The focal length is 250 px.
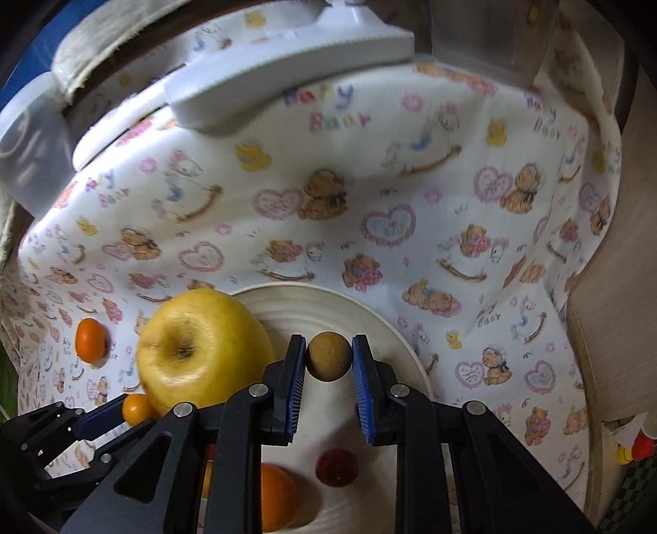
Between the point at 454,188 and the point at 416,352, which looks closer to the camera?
the point at 454,188

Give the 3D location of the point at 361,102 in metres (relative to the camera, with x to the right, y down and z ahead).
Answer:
(0.014, -0.076, 0.090)

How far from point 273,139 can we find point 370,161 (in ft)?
0.163

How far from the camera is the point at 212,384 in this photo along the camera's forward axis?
0.330ft

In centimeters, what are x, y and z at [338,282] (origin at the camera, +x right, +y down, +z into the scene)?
(0.8, 0.4, 19.3)

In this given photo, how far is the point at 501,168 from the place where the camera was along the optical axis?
0.375 ft

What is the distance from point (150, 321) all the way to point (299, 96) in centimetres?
13.6

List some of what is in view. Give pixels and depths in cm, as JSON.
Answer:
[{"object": "plate", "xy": [383, 342], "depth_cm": 15.3}, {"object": "brown fruit", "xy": [329, 356], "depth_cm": 11.2}]

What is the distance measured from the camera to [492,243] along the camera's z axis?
0.482 ft

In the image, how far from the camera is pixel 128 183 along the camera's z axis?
9.8 cm

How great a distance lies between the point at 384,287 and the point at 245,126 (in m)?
0.150

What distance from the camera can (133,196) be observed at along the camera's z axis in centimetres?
10.6

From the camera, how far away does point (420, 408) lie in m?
0.069

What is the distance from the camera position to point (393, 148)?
0.364 feet

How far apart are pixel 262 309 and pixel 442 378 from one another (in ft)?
0.484

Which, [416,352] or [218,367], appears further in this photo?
[416,352]

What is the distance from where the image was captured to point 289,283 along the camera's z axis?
17.3cm

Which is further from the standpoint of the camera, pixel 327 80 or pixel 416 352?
pixel 416 352
